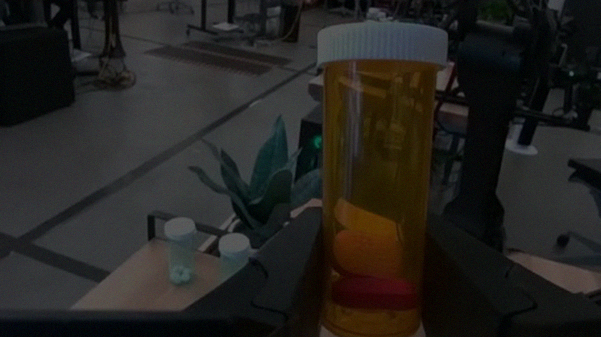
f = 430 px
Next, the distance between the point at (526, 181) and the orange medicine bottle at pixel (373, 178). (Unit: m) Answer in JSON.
{"value_m": 3.26}
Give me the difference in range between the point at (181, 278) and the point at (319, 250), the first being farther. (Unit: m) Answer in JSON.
{"value_m": 0.33}
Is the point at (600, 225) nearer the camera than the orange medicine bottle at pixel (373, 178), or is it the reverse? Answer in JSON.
{"value": "orange medicine bottle at pixel (373, 178)"}
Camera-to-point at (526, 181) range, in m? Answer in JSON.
{"value_m": 2.92}
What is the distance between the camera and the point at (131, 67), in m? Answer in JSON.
{"value_m": 4.43}
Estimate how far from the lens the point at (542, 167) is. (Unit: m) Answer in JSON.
{"value_m": 3.14}
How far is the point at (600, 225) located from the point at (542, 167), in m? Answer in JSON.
{"value_m": 0.75}
